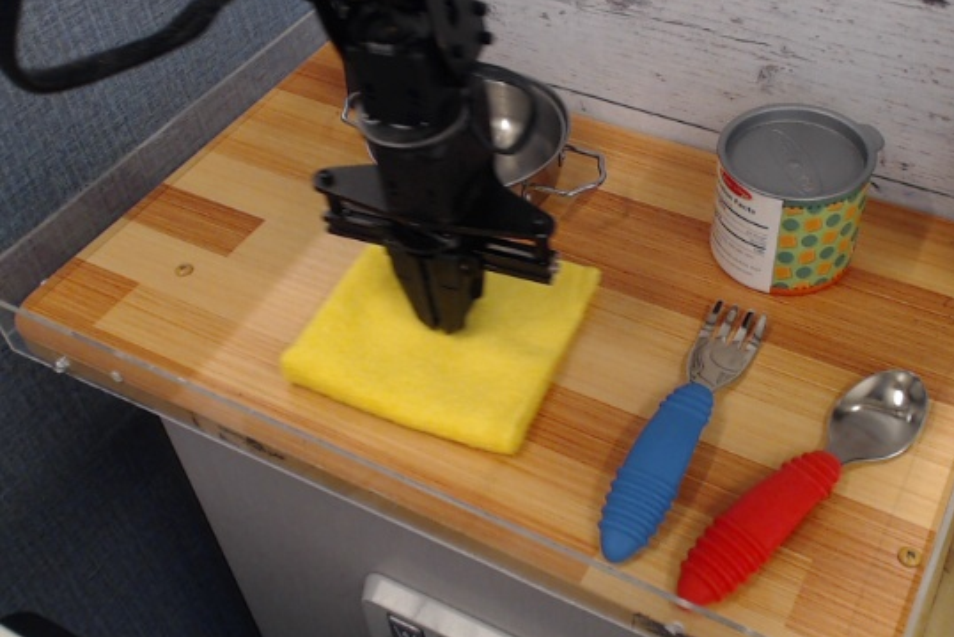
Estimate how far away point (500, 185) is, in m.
0.427
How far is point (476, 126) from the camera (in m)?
0.417
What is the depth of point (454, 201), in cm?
41.4
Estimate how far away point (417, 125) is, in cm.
38.3
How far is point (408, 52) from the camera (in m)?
0.359
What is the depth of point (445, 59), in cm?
36.4
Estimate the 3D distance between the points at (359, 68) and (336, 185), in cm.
7.6
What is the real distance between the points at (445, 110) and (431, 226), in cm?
5.0
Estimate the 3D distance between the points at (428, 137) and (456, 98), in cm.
2.3
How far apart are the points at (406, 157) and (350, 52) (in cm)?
4.6
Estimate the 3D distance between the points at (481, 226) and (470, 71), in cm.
6.0
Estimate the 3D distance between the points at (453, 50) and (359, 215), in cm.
10.8
